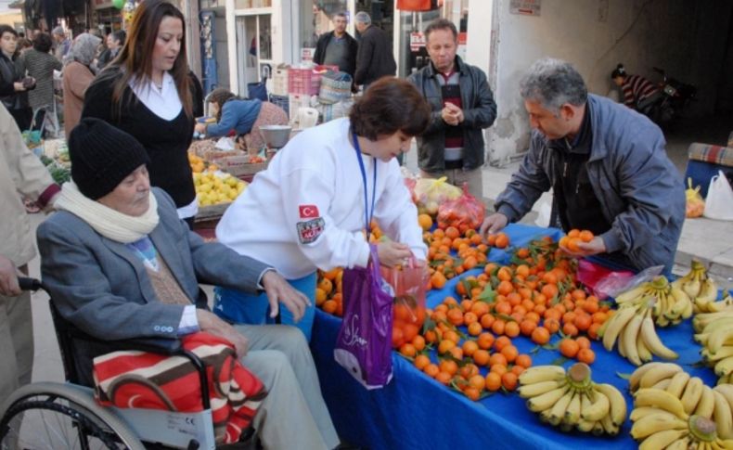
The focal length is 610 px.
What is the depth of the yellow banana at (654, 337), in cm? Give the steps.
Endpoints: (647, 311), (676, 359)
Real span ≈ 18.9 cm
Span in the image = √((676 - 647)² + (359 - 311)²) = 56 px
Distance = focal length × real span / span in the image = 610 × 18.9 / 56 = 205.9 cm
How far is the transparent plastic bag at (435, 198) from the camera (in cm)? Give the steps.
Endpoints: (413, 192), (462, 192)
Real span ≈ 28.4 cm
Span in the image = 462 - 413 = 49 px
Distance = focal length × real span / span in the image = 610 × 28.4 / 49 = 353.6 cm
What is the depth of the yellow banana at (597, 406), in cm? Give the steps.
Endpoints: (606, 395), (586, 420)
Real span ≈ 8.8 cm
Span in the image = √((606 - 586)² + (420 - 395)²) = 32 px
Distance = focal length × real span / span in the image = 610 × 8.8 / 32 = 167.8 cm
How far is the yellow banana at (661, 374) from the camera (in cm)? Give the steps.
Endpoints: (639, 387), (681, 367)
Real span ≈ 13.8 cm
Span in the image = √((681 - 639)² + (387 - 367)²) = 47 px
Distance = focal length × real span / span in the image = 610 × 13.8 / 47 = 179.1 cm
